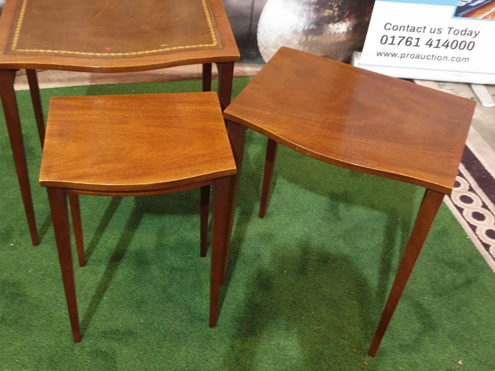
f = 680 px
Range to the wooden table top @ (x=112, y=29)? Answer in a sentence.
That's 1.60m.
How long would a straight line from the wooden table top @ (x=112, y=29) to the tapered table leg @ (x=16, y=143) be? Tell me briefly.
About 0.35m apart.
